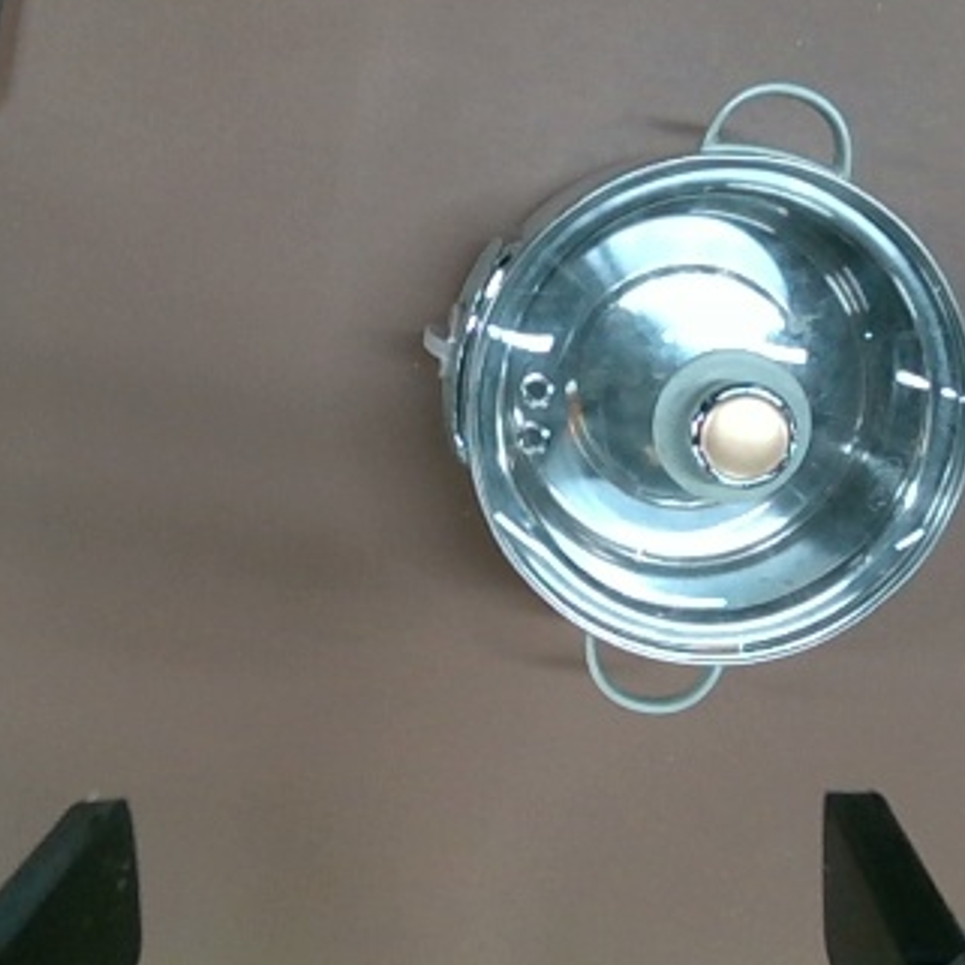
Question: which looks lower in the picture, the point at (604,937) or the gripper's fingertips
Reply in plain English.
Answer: In the picture, the point at (604,937) appears lower than the gripper's fingertips.

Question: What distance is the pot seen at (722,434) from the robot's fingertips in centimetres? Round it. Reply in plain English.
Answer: The distance separating the pot seen at (722,434) from the fingertips is 34 centimeters.

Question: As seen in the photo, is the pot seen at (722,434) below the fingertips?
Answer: No.

